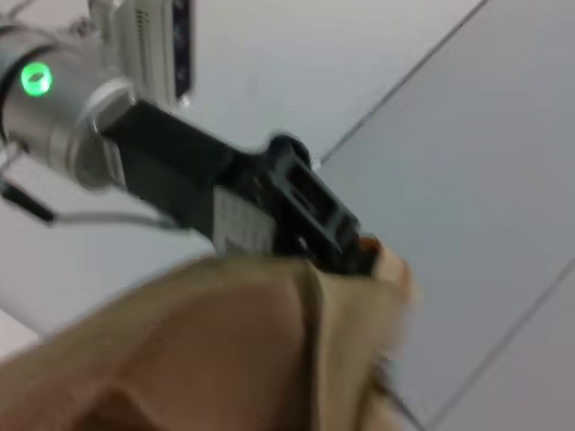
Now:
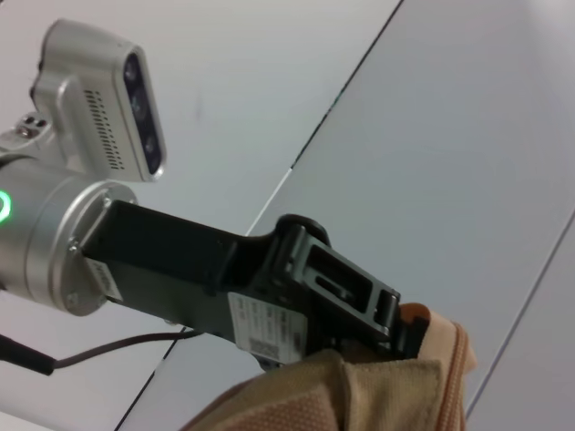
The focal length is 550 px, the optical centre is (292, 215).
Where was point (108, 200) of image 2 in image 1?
[134, 99]
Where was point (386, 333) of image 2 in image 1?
moved
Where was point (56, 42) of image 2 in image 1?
out of view
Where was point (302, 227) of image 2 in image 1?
moved
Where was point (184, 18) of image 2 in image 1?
out of view
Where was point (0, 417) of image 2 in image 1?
out of view
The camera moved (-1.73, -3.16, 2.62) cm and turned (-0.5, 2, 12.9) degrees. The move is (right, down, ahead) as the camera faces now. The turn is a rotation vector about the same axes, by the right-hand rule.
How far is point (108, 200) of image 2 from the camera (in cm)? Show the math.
In image 1: (134, 99)
Lens distortion: small
Corrected for the turn = (134, 99) rotated by (0.5, -2, -12.9) degrees = (90, 134)
Disparity in y = 134 - 200 = -66 px
Pixels from centre = 134 - 215 = -81 px
Depth = (focal length · move down - pixels from centre · move ahead) / disparity = (550 · (-3.16) - (-81) · 2.62) / (-66) = (-1738 - (-212.22)) / (-66) = -1525.78 / (-66) = 23.1 cm
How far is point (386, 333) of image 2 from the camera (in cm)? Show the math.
In image 1: it moved, so can't triangulate
Estimated depth ≈ 19.5 cm
